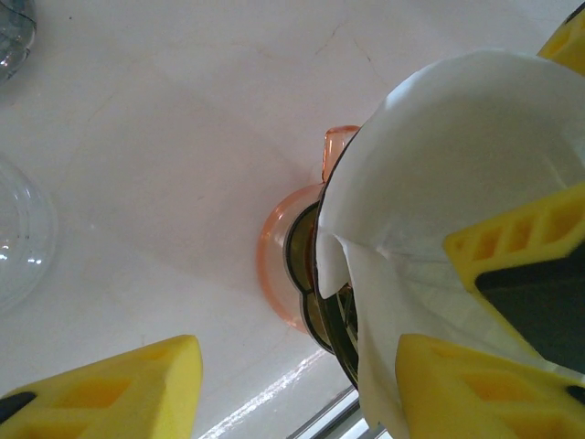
What distance separates the surface at (393, 404) from the camera?
Answer: 3.7 inches
The coffee filter near (439, 165) from the surface at (186, 303), distance?
Answer: 7.0 inches
Is distance camera to the coffee filter near (439, 165) smaller than 2.2 inches?
Answer: no
What distance is the surface at (440, 251) from the camera at?
Answer: 5.9 inches
Depth-wise, how much farther is the surface at (445, 231) than the surface at (437, 113)?
Answer: 1.6 inches
Determine whether the surface at (186, 303) is positioned at a distance of less than 20 inches from the camera.
Answer: yes
